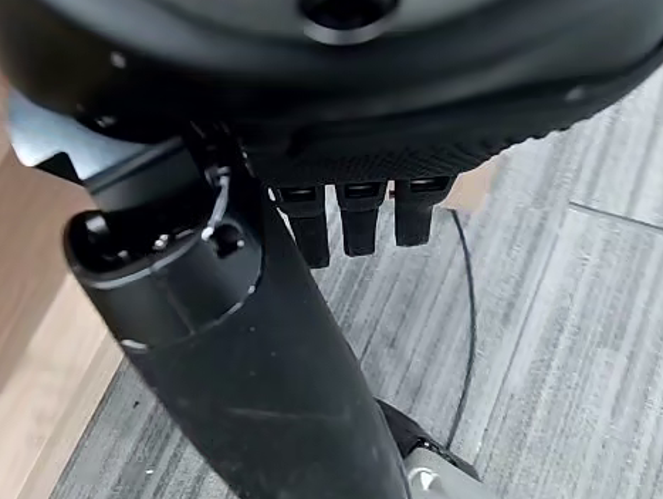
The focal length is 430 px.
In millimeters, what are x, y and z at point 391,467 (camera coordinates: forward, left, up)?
(115, -17, -60)

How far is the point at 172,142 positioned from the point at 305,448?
61 millimetres

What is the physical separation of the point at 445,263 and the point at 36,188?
0.641 metres

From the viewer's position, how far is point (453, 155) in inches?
2.69

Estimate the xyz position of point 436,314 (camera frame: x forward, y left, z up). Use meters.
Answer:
(0.606, -0.147, -0.093)

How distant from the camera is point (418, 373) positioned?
580 millimetres

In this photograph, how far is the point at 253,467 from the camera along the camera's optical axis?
8.3cm

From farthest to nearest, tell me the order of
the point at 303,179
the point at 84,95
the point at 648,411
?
the point at 648,411
the point at 303,179
the point at 84,95

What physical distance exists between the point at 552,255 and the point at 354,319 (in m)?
0.285

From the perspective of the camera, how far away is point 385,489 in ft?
0.367

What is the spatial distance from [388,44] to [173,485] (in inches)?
26.08

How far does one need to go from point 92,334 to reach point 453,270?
0.523 metres

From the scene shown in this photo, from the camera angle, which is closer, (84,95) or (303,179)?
(84,95)

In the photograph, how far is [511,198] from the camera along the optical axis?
0.649m

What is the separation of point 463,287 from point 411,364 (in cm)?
13.1

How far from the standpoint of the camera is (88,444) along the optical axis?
0.595m

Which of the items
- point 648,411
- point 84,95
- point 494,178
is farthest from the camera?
point 494,178

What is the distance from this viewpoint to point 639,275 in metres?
0.588

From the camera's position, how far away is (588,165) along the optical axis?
649 millimetres

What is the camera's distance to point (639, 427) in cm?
52.6

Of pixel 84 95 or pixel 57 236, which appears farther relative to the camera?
pixel 57 236

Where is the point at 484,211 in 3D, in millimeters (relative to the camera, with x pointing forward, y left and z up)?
(650, -222, 54)

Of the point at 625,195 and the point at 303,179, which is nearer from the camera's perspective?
the point at 303,179
